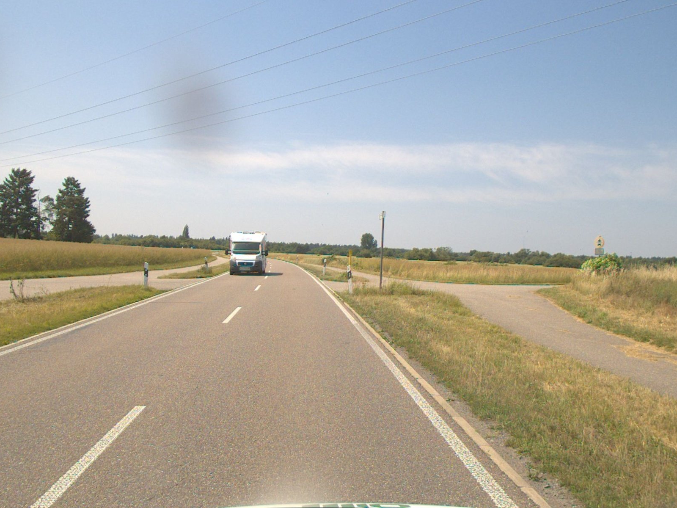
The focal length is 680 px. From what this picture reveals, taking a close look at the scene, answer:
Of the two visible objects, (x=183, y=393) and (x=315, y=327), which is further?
(x=315, y=327)

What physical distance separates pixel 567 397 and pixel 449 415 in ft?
5.05

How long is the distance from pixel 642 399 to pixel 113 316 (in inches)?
459

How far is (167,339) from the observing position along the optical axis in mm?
11695

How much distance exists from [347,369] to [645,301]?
15.1 metres

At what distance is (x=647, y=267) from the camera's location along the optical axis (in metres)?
34.5

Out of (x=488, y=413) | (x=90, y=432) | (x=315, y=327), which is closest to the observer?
(x=90, y=432)

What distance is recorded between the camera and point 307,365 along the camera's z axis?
9.26 metres

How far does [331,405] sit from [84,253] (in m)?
47.5

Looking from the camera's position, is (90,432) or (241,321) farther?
(241,321)

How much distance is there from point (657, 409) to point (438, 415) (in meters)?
2.40

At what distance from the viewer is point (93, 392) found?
730 cm

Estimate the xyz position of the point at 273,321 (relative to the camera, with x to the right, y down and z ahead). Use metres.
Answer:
(-1.43, 1.41, 14.92)

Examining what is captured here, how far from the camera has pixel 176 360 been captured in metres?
9.55

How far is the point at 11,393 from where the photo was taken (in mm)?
7237

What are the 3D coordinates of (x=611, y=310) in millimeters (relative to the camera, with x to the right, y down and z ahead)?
(7791, 1530, 19739)

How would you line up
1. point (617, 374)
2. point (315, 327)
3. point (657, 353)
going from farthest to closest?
point (315, 327)
point (657, 353)
point (617, 374)

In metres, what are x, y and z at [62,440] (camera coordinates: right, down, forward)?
(-2.22, 1.43, 5.43)

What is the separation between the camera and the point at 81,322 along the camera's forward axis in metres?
14.2

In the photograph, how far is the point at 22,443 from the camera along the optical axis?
5.36 meters

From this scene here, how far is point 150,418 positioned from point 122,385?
1792 millimetres

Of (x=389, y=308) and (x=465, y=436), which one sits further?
(x=389, y=308)

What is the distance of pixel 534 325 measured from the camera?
16374mm
